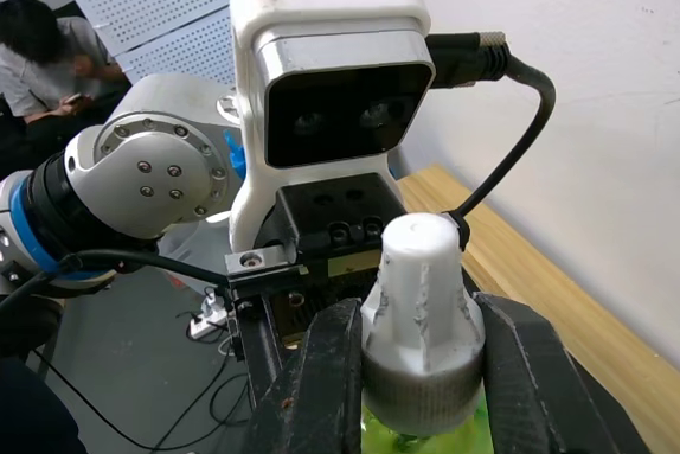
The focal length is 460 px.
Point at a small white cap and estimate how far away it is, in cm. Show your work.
Location: (422, 321)
Edges: (420, 213), (425, 435)
Apparent span = √((425 − 420)² + (435 − 213)²) = 222 px
Physical span ≈ 4.3 cm
Depth = focal length × physical span ÷ apparent span = 460 × 4.3 ÷ 222 = 8.9 cm
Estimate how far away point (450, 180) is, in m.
0.64
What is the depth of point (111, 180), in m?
0.20
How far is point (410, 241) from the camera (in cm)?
8.1
